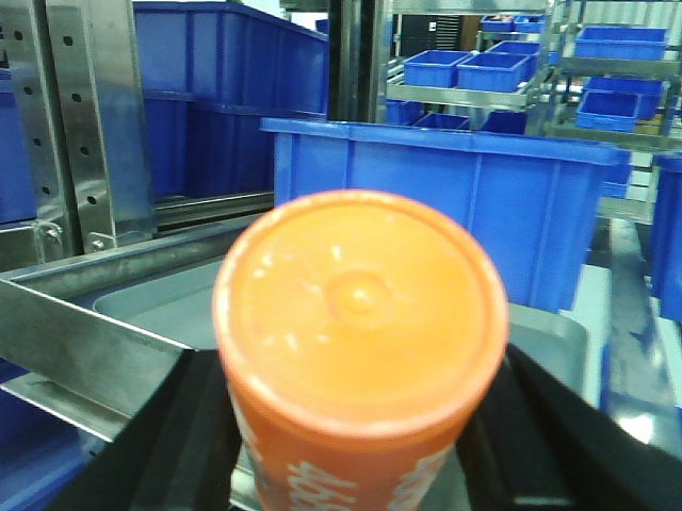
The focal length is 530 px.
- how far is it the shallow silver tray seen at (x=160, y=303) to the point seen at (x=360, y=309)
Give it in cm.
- about 40.5cm
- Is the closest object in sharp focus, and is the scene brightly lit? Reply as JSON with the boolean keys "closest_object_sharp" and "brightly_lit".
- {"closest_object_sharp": false, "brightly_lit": true}
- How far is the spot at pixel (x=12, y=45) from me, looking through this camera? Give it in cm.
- about 49.7cm
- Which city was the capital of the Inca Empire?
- Cusco
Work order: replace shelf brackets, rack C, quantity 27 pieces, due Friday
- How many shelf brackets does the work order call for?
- 27 pieces
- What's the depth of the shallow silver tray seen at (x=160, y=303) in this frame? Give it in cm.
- about 45.8cm
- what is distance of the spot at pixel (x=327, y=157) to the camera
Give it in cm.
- about 54.2cm
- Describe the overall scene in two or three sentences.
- A rounded orange object is held up close to the camera between dark gripper fingers. Behind it is a grey tray set in a metal frame, with a large blue bin beyond. More blue bins sit on metal shelving in the background.
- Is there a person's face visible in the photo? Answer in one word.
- No
